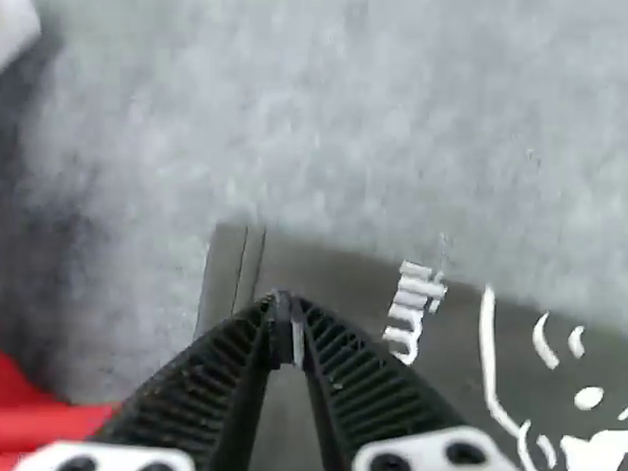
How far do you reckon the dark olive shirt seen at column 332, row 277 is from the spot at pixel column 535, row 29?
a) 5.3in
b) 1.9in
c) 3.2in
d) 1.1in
a

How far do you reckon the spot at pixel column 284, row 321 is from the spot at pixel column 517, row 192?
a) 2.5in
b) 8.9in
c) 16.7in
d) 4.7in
d

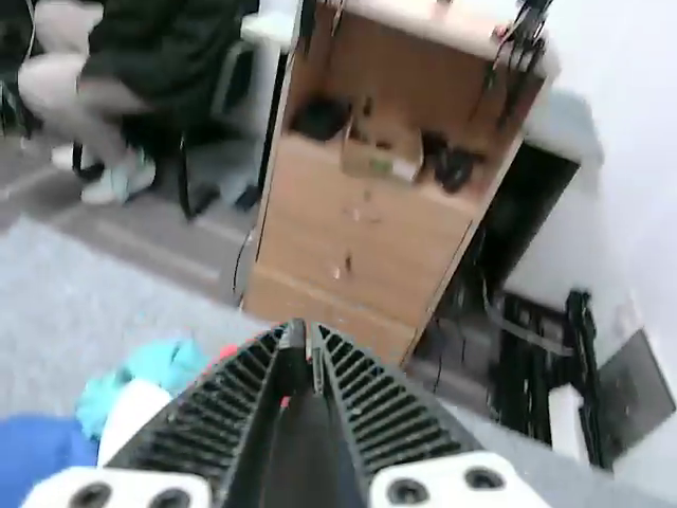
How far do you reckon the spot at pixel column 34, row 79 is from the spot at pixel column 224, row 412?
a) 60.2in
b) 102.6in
a

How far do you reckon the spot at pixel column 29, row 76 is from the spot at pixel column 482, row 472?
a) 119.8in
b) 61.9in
b

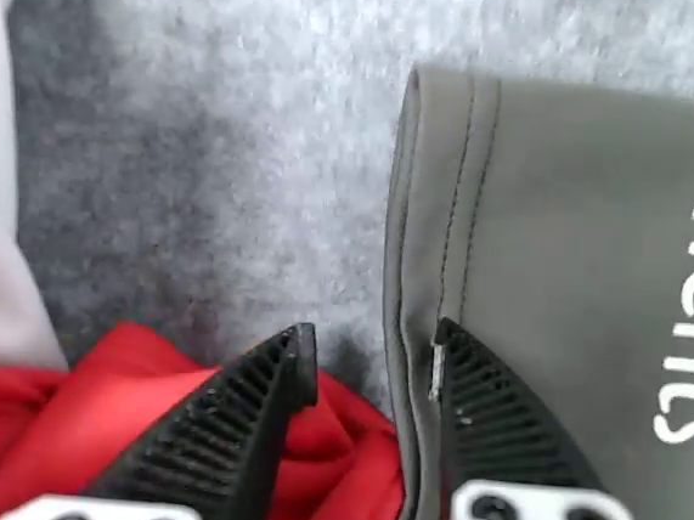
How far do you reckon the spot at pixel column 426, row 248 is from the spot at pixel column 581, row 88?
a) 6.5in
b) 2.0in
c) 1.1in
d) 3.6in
b

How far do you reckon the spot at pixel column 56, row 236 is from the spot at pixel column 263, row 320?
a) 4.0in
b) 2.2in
b

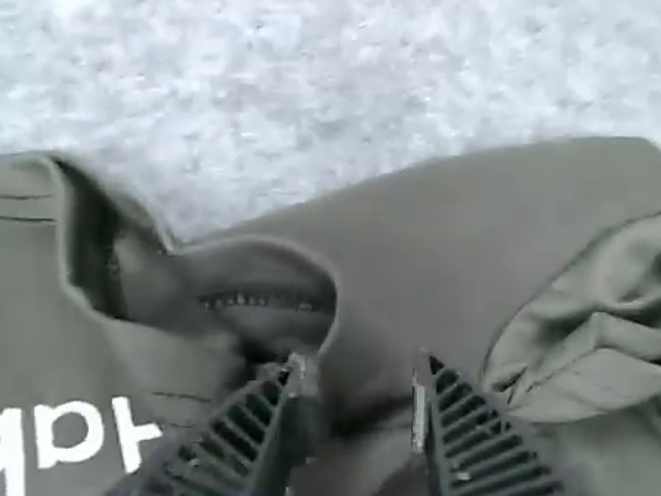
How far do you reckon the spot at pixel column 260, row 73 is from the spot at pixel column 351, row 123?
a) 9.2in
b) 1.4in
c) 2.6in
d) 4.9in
b

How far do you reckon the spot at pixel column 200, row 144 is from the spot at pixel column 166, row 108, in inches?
0.6in.

